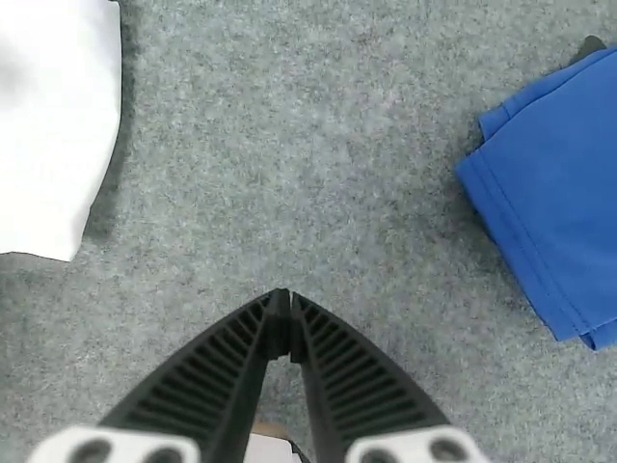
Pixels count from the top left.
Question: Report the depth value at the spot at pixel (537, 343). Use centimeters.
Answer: 26.9cm

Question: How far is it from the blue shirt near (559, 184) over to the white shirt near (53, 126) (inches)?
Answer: 11.3in

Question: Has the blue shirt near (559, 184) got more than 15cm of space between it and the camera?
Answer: Yep

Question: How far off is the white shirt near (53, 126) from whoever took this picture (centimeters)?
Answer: 25.0cm

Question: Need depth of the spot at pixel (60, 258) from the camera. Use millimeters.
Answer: 245mm

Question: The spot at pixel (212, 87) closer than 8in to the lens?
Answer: Nope

